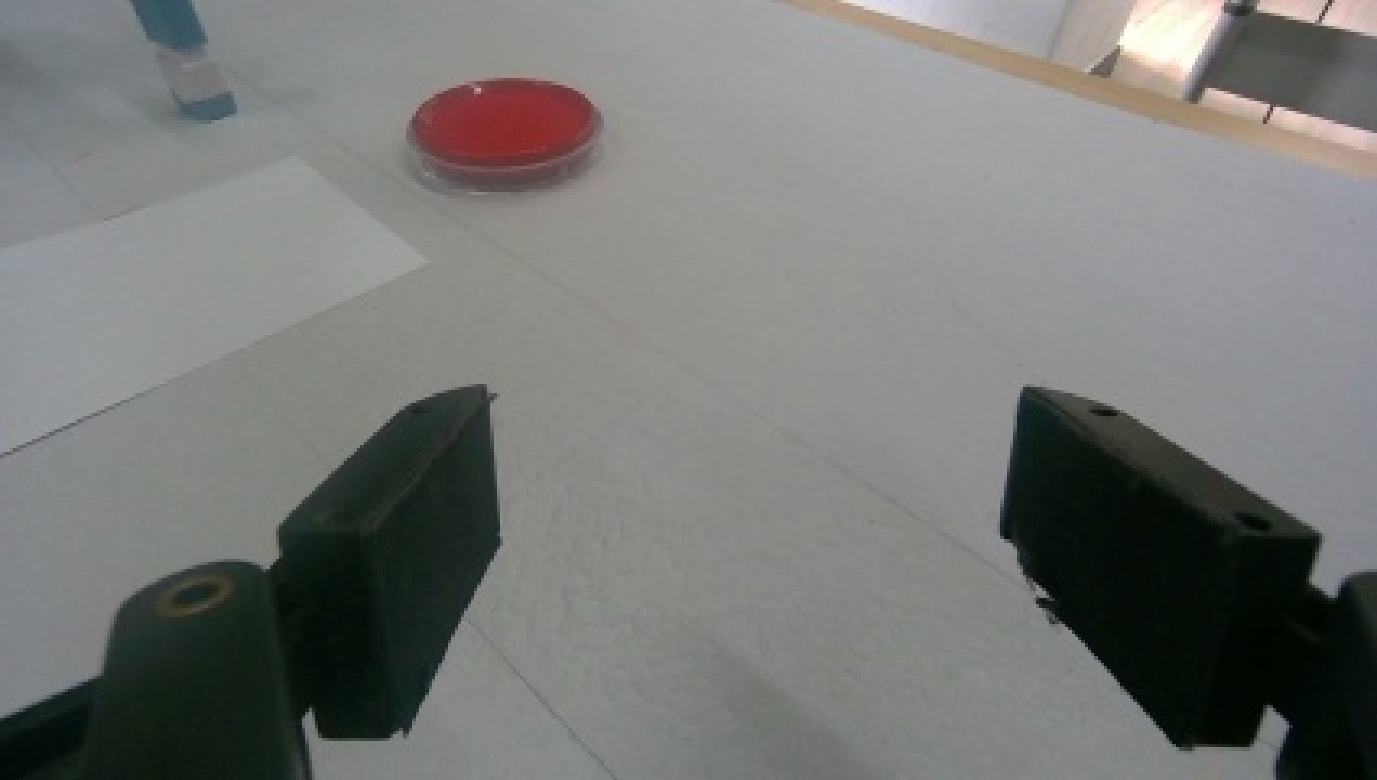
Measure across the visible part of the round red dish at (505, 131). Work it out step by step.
Actual size ≈ 7.4 cm
Edge pixels: (410, 131), (595, 131)
Size in the image = 595 − 410 = 185 px
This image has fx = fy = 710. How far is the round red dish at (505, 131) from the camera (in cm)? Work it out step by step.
Distance from the camera = focal length × actual size ÷ size in the image = 710 × 7.4 ÷ 185 = 28.4 cm
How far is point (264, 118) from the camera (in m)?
0.32
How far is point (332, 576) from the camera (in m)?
0.06
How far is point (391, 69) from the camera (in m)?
0.36
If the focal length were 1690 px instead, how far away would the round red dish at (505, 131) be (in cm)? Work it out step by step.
Distance from the camera = focal length × actual size ÷ size in the image = 1690 × 7.4 ÷ 185 = 67.6 cm
